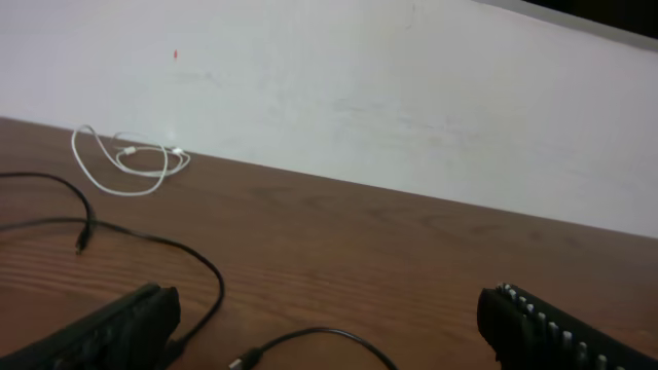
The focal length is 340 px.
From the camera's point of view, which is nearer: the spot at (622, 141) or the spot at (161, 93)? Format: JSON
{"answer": "spot at (161, 93)"}

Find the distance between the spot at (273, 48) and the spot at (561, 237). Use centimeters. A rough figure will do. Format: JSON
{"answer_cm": 66}

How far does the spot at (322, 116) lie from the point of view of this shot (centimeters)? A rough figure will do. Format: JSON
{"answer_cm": 60}

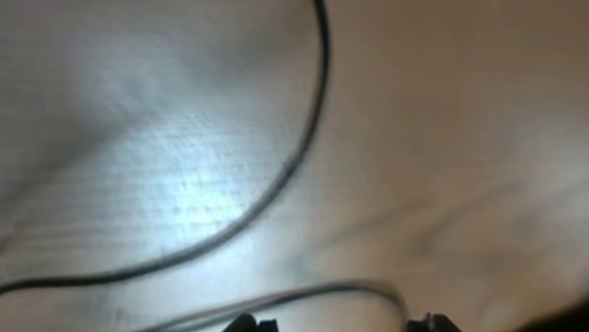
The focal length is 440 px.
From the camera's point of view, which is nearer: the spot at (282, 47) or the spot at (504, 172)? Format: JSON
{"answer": "spot at (282, 47)"}

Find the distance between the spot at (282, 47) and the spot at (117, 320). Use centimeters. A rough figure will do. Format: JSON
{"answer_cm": 17}

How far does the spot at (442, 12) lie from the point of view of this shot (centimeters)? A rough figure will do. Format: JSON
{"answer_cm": 21}

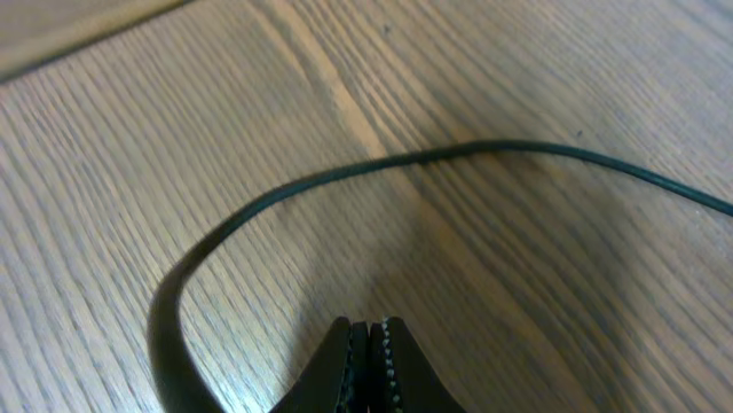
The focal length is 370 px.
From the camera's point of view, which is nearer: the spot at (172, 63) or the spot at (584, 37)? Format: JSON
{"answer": "spot at (172, 63)"}

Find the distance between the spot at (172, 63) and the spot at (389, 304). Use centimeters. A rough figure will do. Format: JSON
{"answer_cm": 14}

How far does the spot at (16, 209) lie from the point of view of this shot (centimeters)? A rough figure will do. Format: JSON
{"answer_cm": 14}

